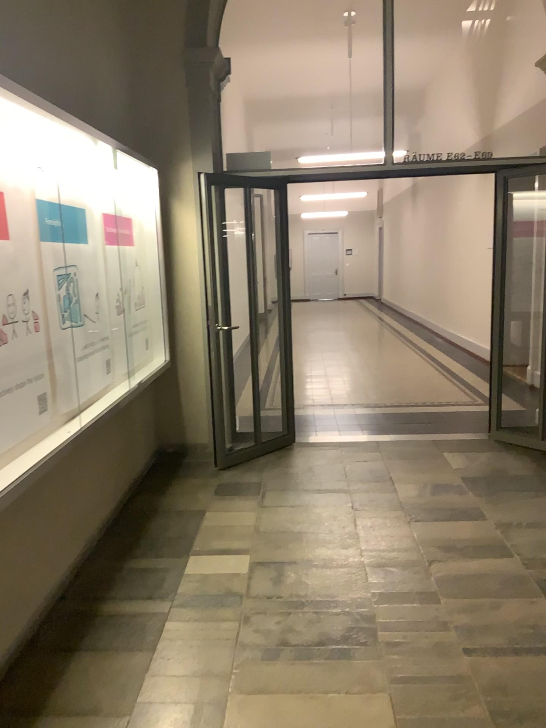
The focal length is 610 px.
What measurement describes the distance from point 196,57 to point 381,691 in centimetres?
411

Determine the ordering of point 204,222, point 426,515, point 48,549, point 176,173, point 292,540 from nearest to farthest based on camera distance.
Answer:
point 48,549 < point 292,540 < point 426,515 < point 204,222 < point 176,173

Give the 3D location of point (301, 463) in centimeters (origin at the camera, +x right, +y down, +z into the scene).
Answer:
(22, 80, 450)

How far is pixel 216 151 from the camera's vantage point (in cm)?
458

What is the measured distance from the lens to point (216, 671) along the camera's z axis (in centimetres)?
230

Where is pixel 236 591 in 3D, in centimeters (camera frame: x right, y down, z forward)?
(-17, 110, 283)

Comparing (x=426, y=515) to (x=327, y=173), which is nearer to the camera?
(x=426, y=515)

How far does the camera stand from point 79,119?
331cm

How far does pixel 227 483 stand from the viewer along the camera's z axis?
4.18 m

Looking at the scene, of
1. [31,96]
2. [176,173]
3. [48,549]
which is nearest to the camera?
[31,96]

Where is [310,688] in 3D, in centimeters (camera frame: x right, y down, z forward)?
(14, 121, 220)

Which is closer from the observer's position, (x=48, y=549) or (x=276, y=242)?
(x=48, y=549)

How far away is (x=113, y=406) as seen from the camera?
3.46 meters

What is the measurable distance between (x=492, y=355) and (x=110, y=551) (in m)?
3.18

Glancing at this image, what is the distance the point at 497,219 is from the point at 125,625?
3.77m

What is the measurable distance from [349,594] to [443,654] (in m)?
0.53

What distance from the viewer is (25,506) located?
8.25ft

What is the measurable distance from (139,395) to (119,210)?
123 cm

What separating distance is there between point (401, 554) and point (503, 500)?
3.19 ft

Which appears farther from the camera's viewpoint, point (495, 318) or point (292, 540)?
point (495, 318)

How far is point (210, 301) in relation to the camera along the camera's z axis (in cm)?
432

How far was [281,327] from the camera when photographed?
16.1 feet

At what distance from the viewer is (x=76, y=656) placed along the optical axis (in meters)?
2.41
